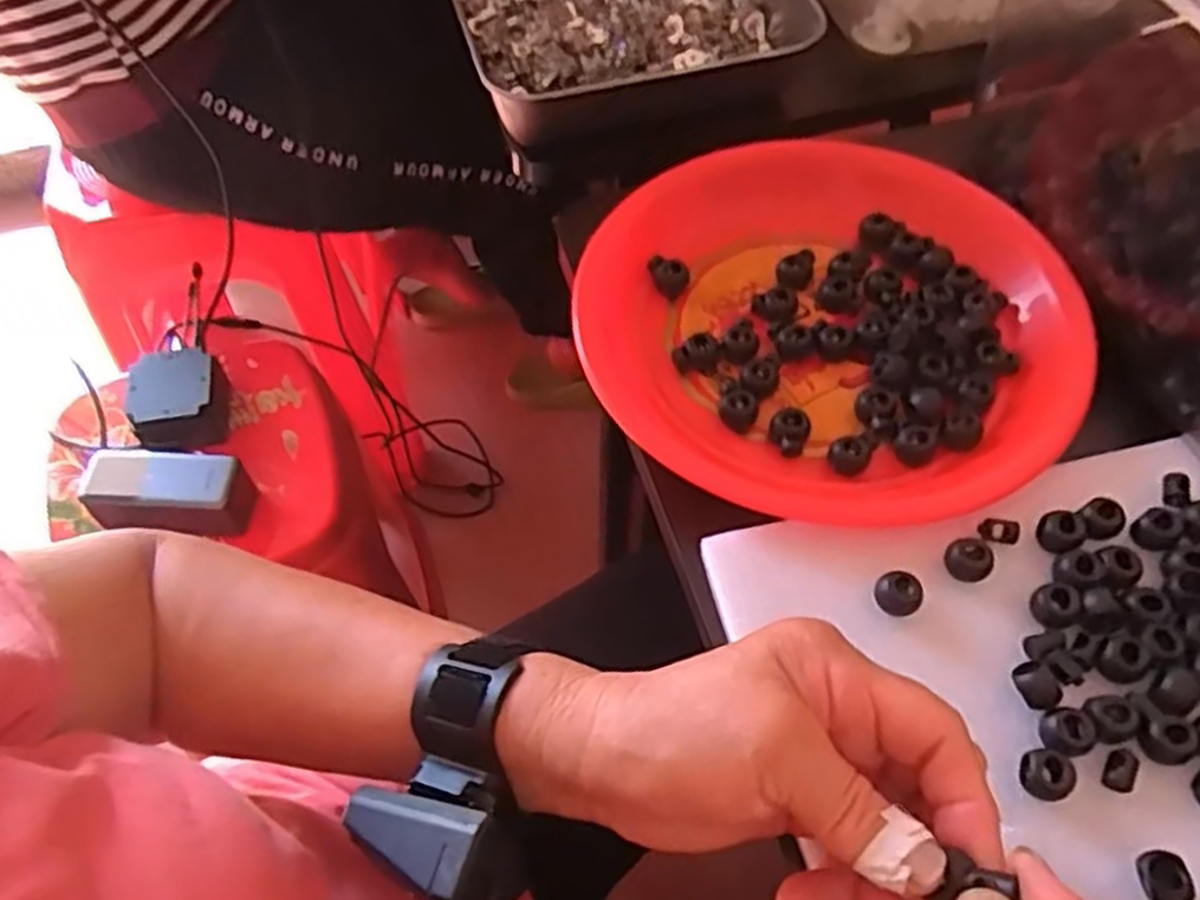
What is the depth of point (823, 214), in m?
0.399
